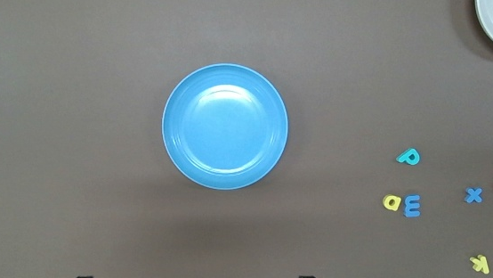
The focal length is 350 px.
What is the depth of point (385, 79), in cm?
54.4
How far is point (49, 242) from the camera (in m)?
0.601
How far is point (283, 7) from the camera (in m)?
0.533
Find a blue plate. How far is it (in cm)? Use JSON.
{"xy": [225, 116], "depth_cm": 55.6}
